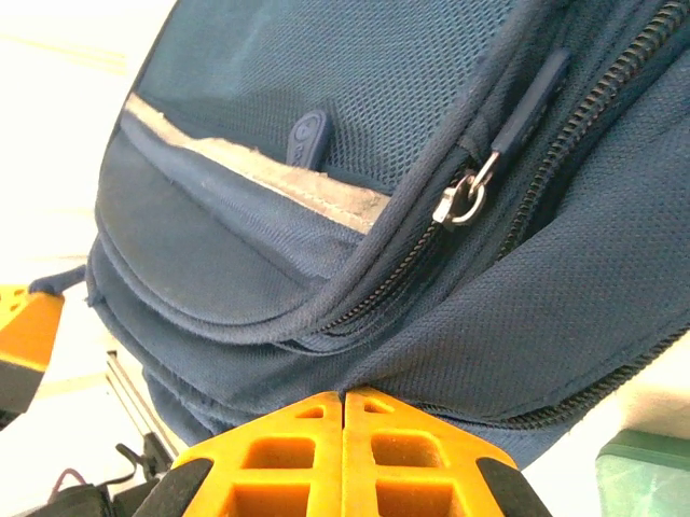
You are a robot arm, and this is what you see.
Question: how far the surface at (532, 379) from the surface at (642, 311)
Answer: about 2.4 cm

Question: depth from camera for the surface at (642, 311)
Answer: about 7.8 cm

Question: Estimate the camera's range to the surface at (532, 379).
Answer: about 8.8 cm

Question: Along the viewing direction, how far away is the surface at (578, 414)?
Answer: about 8.9 cm

